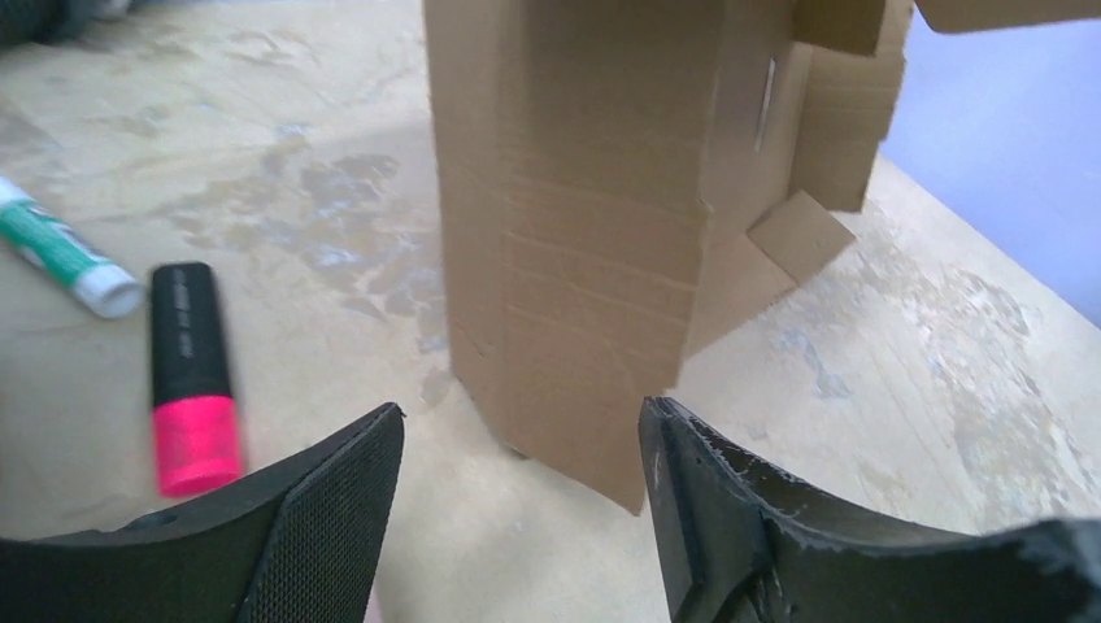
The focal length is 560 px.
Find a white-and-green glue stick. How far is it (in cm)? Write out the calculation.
Location: (43, 239)
Edges: (46, 272), (75, 234)
Size in the image = sqrt((75 - 46)^2 + (272 - 234)^2) = 48 px
Actual size: about 1.8 cm
Depth = focal length * actual size / size in the image = 560 * 1.8 / 48 = 21.0 cm
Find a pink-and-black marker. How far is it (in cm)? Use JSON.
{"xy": [196, 440], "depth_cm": 20.2}
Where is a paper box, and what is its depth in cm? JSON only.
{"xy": [655, 133], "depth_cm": 13.7}
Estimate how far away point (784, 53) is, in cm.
37.7
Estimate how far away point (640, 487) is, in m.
0.19
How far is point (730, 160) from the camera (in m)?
0.37
